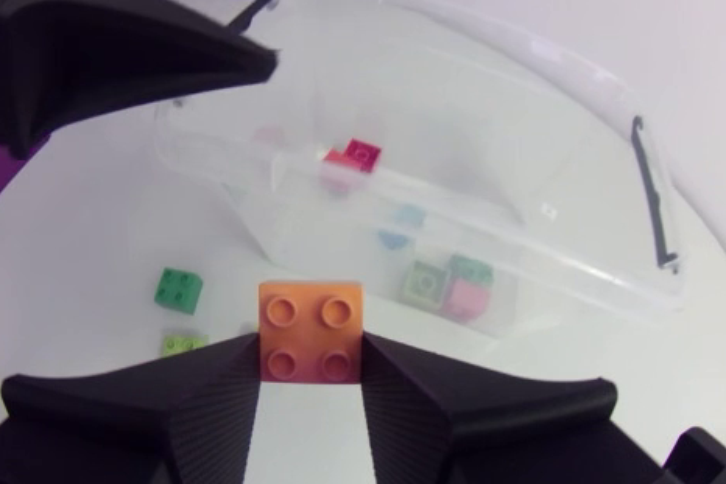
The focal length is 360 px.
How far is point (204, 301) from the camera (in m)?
0.289
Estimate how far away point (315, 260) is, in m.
0.262
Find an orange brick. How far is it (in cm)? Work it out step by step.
Position in the image: (310, 336)
Edge pixels: (259, 333), (362, 333)
Span in the image = 362 - 259 = 103 px
Real span ≈ 3.0 cm
Depth = focal length * real span / span in the image = 360 * 3.0 / 103 = 10.5 cm
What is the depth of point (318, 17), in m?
0.232
